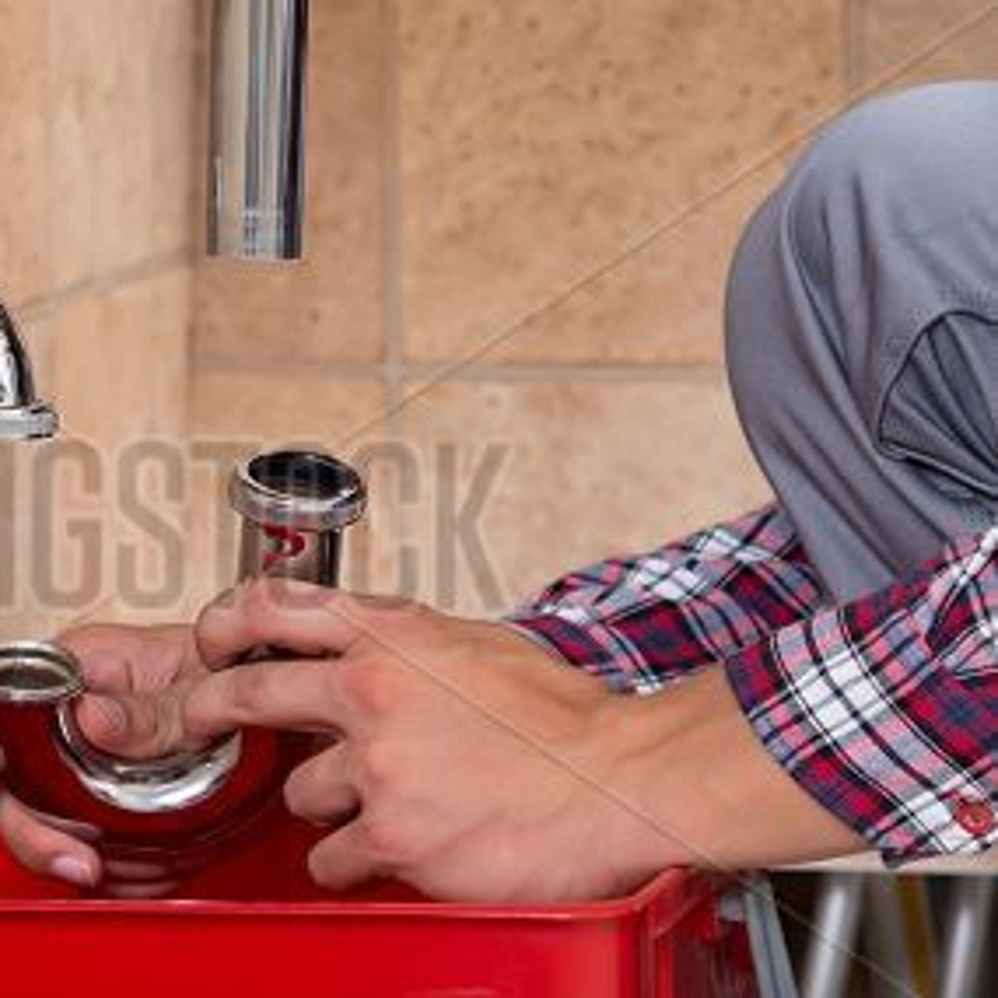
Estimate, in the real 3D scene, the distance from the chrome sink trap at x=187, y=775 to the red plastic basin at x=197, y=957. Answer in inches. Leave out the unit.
5.4
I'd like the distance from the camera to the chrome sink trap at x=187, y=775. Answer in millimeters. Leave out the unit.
1522
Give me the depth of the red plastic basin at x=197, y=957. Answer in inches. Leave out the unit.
55.0
